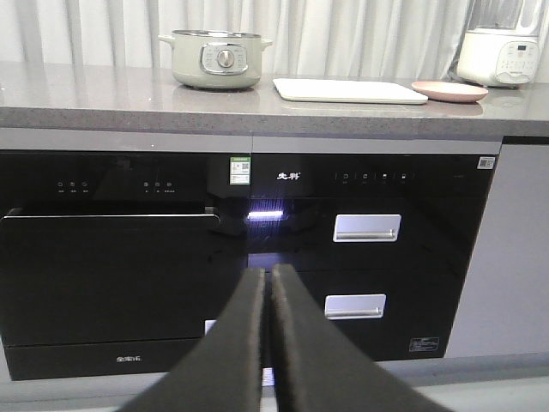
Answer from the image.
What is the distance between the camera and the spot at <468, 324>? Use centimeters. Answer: 121.2 centimeters.
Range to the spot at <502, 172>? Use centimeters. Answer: 102.4 centimeters.
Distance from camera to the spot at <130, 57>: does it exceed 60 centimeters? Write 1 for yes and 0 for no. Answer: 1
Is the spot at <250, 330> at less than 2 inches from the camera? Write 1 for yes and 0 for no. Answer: 0
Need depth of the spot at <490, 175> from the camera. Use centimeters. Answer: 103.0 centimeters.
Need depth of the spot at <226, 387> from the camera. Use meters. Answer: 0.063 meters.
